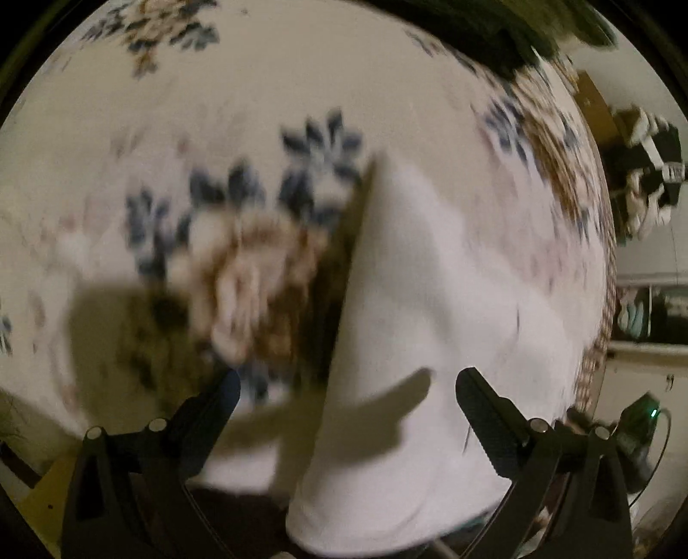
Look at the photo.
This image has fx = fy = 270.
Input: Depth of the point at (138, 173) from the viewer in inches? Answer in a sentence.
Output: It's about 3.6 in away.
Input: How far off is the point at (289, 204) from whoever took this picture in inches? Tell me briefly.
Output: Approximately 5.0 in.
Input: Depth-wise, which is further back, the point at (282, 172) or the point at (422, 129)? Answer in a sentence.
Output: The point at (422, 129) lies farther out.
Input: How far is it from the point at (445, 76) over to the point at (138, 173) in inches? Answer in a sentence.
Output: The distance is about 9.0 in.
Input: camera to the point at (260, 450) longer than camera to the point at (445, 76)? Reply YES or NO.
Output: NO
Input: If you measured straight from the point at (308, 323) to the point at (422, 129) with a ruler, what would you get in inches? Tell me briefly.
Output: 5.6 in
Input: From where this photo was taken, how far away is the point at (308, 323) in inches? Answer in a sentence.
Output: It's roughly 5.3 in from the lens.
